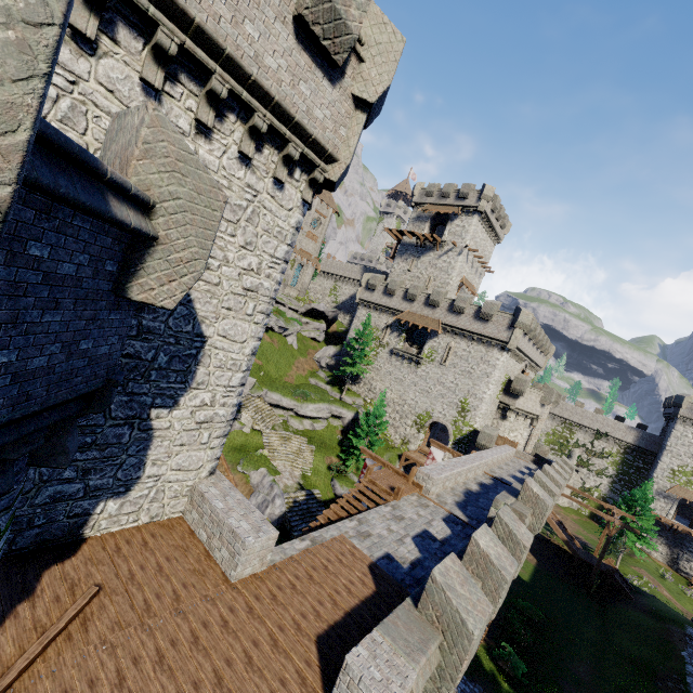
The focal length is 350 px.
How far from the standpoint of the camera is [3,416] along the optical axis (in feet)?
10.5

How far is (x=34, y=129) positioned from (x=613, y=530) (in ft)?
148

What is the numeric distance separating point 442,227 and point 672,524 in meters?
52.8

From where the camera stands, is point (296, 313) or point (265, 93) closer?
point (265, 93)

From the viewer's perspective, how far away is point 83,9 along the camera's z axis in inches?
201

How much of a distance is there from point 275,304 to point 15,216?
162ft

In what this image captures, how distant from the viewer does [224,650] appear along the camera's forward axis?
637 cm

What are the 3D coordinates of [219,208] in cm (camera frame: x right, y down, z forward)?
(-180, -195, 489)

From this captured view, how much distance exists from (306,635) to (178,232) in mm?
8136

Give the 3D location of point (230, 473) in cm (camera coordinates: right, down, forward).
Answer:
(-369, 403, 1098)

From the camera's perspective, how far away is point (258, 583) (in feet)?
26.6

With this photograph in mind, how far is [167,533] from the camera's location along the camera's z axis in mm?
8609

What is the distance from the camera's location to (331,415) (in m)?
37.7

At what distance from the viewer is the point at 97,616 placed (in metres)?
6.16

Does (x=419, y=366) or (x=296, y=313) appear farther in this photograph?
(x=296, y=313)

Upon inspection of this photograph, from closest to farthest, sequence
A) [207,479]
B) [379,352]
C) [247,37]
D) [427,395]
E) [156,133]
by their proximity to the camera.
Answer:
[156,133] < [247,37] < [207,479] < [427,395] < [379,352]

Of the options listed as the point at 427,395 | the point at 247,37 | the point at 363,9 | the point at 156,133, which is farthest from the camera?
the point at 427,395

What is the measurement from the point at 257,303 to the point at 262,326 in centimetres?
75

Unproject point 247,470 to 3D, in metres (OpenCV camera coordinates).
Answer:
(-7.83, 9.80, 27.39)

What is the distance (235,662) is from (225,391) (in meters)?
5.52

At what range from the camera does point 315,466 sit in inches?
1242

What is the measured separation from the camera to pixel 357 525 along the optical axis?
12094mm

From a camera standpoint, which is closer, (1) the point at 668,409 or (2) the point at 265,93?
(2) the point at 265,93
